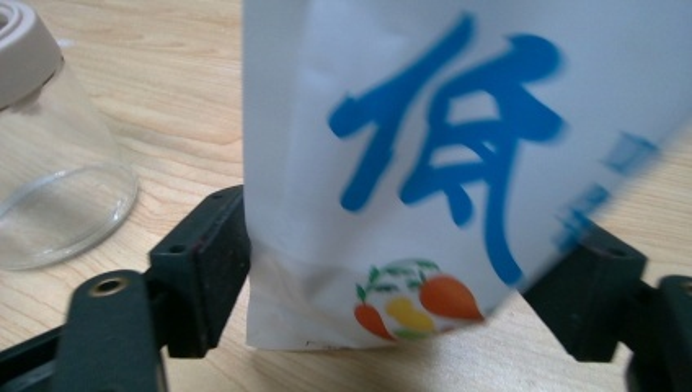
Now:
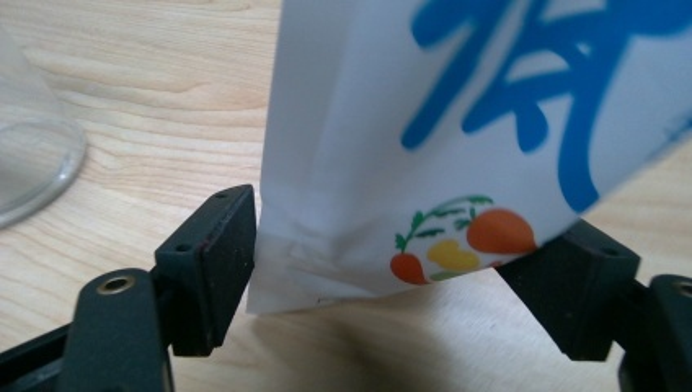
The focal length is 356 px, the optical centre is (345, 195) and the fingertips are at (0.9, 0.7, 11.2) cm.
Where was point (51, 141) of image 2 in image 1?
[109, 184]
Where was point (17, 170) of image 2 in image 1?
[78, 210]
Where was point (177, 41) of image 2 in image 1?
[226, 96]
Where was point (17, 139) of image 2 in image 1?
[82, 181]
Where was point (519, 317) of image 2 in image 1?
out of view
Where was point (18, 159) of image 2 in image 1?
[81, 199]
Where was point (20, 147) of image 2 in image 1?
[84, 188]
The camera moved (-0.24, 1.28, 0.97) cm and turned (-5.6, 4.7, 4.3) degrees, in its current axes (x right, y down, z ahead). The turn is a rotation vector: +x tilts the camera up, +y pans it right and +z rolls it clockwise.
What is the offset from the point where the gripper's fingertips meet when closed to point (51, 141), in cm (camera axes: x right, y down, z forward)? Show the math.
Match in image 1: (109, 184)
Lens distortion: small
With the camera's turn undone = (109, 184) rotated by (5.6, -4.7, -4.3) degrees = (61, 167)
Shift in y = 167 - 141 = 26 px
Pixels from centre = 167 - 195 = -28 px
Depth = (focal length * move down - pixels from centre * move ahead) / shift = (356 * 1.28 - (-28) * 0.97) / 26 = (455.68 - (-27.16)) / 26 = 482.84 / 26 = 18.6 cm
Right of the camera: about -15.5 cm
Down from the camera: about -2.9 cm
From the fingertips = (right, down, depth) - fingertips = (-15.5, -2.9, 18.6) - (0.9, 0.7, 11.2) = (-16.4, -3.6, 7.4) cm
Would closing now pinch that exact spot? no
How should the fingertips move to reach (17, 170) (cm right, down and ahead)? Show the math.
Match in image 1: (78, 210)
Lens distortion: small
With the camera's turn undone = (78, 210) rotated by (5.6, -4.7, -4.3) degrees = (31, 198)
Shift in y = 198 - 170 = 28 px
Pixels from centre = 198 - 195 = 3 px
Depth = (focal length * move down - pixels from centre * move ahead) / shift = (356 * 1.28 - 3 * 0.97) / 28 = (455.68 - 2.91) / 28 = 452.77 / 28 = 16.2 cm
Right of the camera: about -15.1 cm
Down from the camera: about -1.2 cm
From the fingertips = (right, down, depth) - fingertips = (-15.1, -1.2, 16.2) - (0.9, 0.7, 11.2) = (-16.0, -1.9, 5.0) cm
Would closing now pinch that exact spot? no
